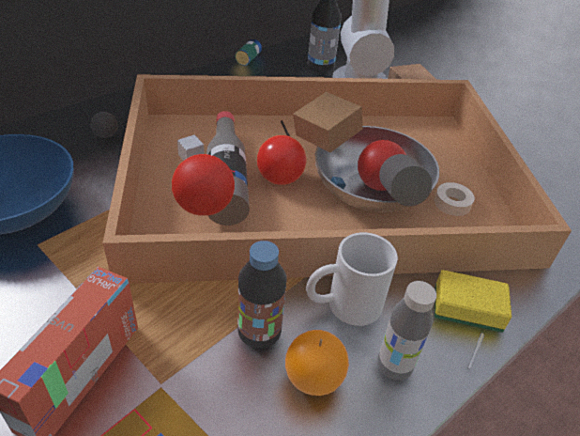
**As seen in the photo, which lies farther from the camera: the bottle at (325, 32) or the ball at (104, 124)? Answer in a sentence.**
The farther one is the bottle.

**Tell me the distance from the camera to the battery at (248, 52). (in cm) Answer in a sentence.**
It's 111.7 centimeters away.

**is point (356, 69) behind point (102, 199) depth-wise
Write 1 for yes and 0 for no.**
1

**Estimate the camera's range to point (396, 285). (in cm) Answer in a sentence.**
It's 72.3 centimeters away.

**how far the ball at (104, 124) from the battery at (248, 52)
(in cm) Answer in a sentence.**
It's about 37.0 centimeters.

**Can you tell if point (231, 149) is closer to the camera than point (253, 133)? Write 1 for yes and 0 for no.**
1

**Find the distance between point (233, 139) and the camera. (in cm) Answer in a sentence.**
It's about 83.3 centimeters away.

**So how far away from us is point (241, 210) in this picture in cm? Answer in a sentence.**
It's about 76.1 centimeters away.

